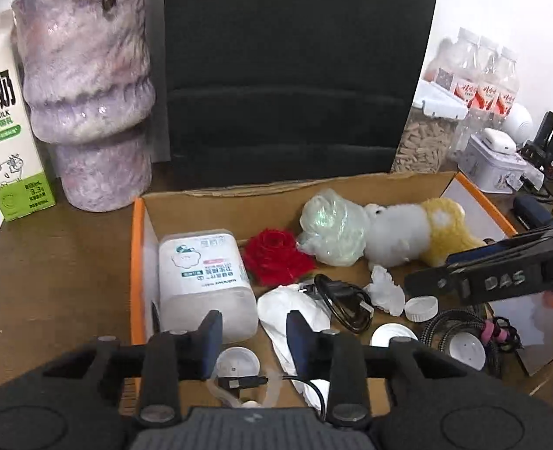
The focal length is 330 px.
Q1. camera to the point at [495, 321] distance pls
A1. 25.8 cm

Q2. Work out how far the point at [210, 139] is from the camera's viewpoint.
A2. 30.2 cm

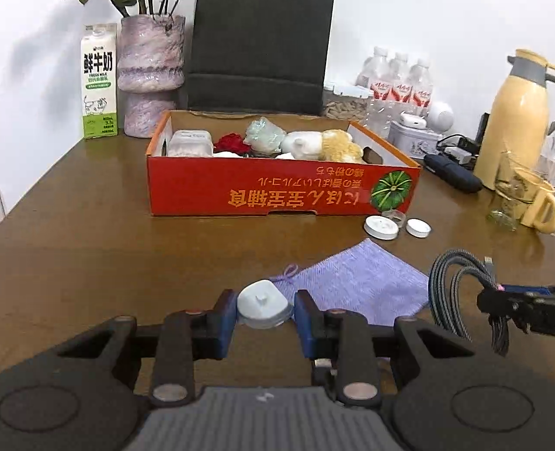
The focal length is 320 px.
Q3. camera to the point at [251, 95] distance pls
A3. 57.2 cm

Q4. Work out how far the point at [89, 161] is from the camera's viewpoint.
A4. 45.9 cm

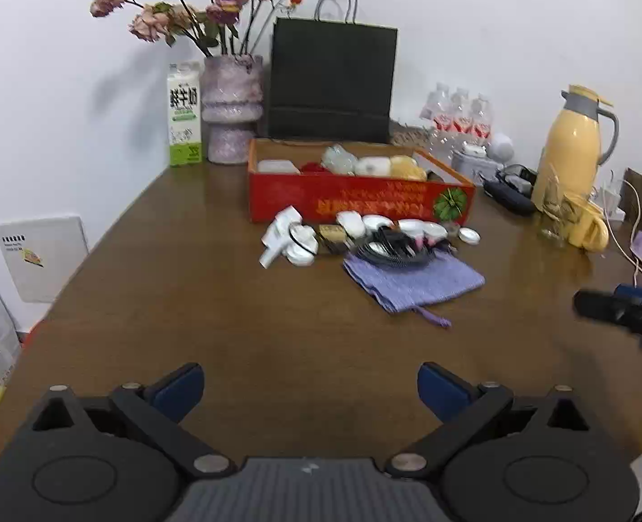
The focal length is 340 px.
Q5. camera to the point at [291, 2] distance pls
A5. 44.8 cm

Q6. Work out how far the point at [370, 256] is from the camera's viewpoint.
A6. 36.3 cm

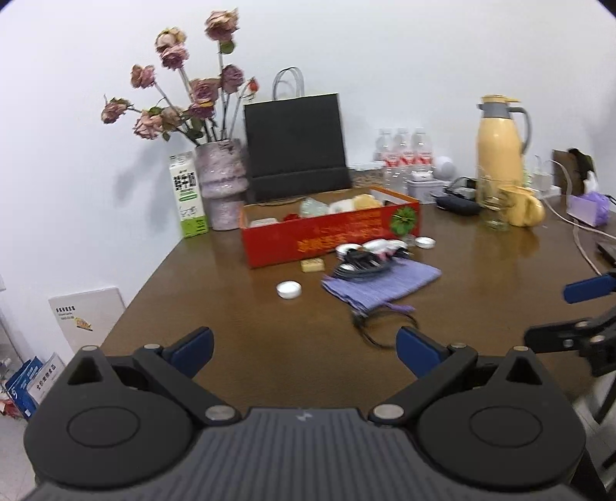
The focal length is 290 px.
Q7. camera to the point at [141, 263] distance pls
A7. 87.1 cm

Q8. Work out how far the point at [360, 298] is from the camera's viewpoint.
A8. 33.7 cm

